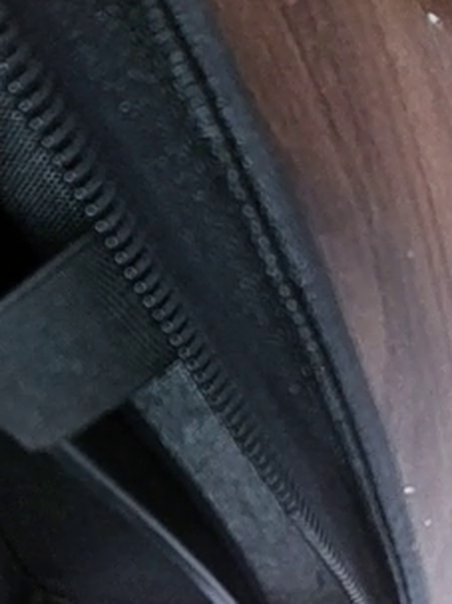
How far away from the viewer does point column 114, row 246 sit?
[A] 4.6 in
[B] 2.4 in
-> [B] 2.4 in
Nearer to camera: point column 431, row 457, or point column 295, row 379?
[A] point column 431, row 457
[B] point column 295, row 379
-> [B] point column 295, row 379
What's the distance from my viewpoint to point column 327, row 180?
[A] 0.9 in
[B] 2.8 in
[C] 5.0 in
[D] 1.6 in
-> [C] 5.0 in
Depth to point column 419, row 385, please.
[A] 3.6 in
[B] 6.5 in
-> [B] 6.5 in
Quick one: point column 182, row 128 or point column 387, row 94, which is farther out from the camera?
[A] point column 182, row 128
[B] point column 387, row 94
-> [B] point column 387, row 94
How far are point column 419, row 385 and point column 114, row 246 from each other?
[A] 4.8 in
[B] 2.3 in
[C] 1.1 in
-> [A] 4.8 in
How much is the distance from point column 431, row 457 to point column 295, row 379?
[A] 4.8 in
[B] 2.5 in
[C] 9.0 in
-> [A] 4.8 in
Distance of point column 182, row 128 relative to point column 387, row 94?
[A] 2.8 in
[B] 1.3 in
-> [A] 2.8 in
